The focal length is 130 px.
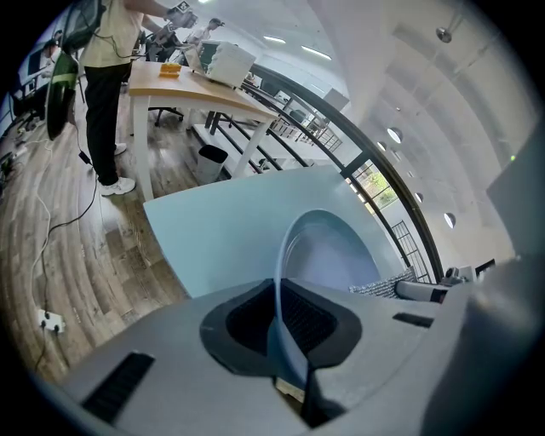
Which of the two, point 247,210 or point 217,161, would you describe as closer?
point 247,210

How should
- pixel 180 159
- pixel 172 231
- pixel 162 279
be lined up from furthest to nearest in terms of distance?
pixel 180 159
pixel 162 279
pixel 172 231

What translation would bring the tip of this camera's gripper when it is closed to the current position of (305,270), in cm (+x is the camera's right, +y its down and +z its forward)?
(3.2, 1.6, 4.3)

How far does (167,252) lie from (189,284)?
0.103 feet

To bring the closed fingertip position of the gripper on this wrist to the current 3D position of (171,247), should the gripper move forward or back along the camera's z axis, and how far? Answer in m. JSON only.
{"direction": "back", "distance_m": 0.022}

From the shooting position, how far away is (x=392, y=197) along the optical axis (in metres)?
4.88

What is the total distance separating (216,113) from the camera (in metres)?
1.12

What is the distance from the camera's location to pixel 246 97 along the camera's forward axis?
651 millimetres

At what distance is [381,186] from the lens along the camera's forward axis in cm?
496.4

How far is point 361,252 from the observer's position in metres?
0.21

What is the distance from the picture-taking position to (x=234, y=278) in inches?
4.14

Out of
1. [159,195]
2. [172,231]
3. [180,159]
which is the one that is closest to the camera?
[172,231]

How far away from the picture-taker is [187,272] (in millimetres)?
86

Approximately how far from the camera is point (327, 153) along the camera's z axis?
0.78 m

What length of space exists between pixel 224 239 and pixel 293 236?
81 mm

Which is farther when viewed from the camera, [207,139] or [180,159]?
[207,139]

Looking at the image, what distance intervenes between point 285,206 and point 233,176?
3.327 ft

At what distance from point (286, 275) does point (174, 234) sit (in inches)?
4.81

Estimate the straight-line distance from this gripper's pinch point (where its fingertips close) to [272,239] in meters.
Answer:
0.05

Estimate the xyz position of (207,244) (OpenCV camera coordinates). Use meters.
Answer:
(-0.060, 0.027, 0.107)

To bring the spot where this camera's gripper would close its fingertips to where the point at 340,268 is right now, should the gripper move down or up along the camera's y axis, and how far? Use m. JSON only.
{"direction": "down", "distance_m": 0.034}

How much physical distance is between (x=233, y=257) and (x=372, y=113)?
23.498 ft

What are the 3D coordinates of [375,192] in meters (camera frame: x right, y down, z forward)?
(4.911, -1.082, 5.190)

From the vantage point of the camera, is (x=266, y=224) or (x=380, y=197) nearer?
(x=266, y=224)

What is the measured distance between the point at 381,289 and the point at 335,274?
0.09 meters

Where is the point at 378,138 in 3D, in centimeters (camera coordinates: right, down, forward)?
(472.6, -348.4, 432.3)

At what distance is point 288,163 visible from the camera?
3.41 meters
